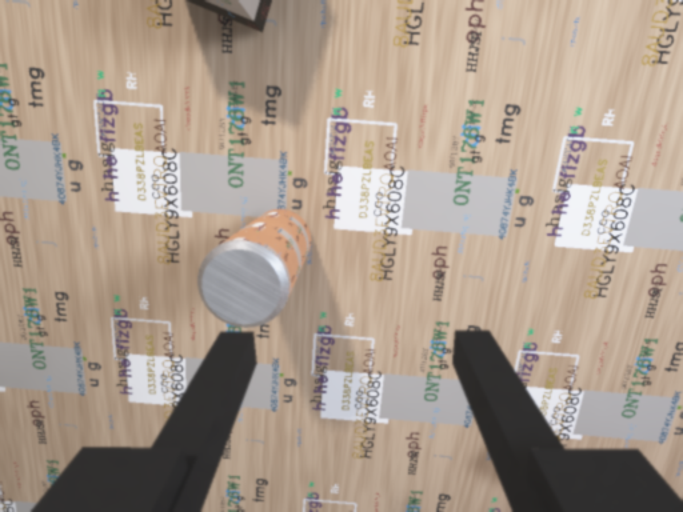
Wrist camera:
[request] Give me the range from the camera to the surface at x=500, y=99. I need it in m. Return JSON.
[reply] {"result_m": 0.320}
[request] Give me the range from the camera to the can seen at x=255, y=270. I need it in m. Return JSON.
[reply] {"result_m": 0.222}
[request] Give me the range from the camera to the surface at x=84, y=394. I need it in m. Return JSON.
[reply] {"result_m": 0.401}
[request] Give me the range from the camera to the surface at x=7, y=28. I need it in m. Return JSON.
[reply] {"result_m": 0.317}
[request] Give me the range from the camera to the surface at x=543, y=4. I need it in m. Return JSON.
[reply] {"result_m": 0.302}
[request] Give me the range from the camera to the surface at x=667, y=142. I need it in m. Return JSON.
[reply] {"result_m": 0.325}
